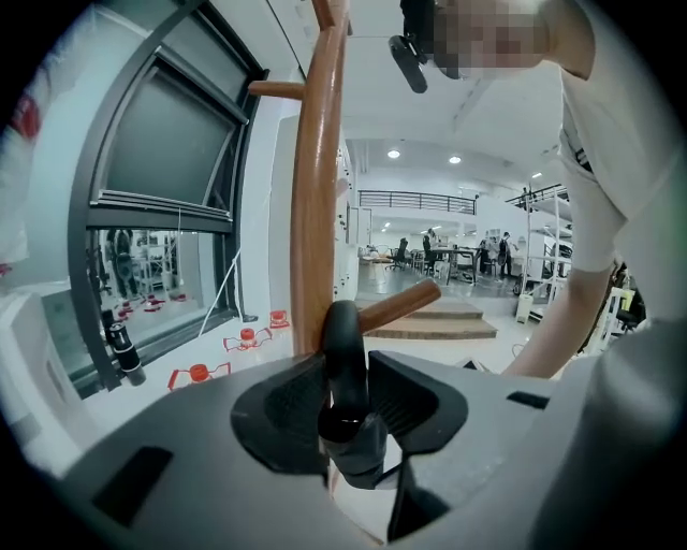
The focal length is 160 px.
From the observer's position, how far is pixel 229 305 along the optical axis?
1102mm

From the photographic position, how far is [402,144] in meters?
5.167

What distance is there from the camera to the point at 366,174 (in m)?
6.053

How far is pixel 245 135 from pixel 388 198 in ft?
20.263

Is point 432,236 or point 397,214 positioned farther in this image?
point 397,214

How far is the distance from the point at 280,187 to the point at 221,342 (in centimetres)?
100.7

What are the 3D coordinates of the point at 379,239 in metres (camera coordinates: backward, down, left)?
(-6.476, -1.399, -1.437)

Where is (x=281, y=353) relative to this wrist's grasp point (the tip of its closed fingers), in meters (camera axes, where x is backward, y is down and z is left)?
(-0.516, 0.293, 0.275)

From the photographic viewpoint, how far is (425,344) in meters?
1.451

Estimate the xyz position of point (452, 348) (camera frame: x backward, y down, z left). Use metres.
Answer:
(-1.326, 0.737, -1.053)

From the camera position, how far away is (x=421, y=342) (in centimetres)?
149.0

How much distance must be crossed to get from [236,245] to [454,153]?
25.760 ft

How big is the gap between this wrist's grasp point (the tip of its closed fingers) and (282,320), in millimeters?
898

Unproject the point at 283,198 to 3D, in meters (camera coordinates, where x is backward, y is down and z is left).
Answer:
(-0.958, -0.484, 0.390)

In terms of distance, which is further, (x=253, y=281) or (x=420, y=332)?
(x=420, y=332)

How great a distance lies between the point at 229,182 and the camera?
0.918m

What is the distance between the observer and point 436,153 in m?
5.070

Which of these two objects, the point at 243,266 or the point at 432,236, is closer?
the point at 243,266

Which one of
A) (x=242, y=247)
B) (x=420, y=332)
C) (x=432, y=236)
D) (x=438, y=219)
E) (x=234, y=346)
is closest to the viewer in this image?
(x=234, y=346)

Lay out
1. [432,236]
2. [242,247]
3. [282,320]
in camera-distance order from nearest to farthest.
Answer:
1. [282,320]
2. [242,247]
3. [432,236]

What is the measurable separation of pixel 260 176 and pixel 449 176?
7.476 meters

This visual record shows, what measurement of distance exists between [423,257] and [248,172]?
4882 millimetres

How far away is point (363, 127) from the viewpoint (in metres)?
1.932

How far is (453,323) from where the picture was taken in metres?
1.662

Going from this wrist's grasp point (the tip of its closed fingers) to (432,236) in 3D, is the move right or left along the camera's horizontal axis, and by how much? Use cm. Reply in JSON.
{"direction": "right", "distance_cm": 317.3}

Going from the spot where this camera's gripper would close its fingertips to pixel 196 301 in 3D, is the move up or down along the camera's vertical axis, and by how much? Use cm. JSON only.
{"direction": "down", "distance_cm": 20.2}

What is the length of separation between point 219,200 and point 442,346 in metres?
2.303
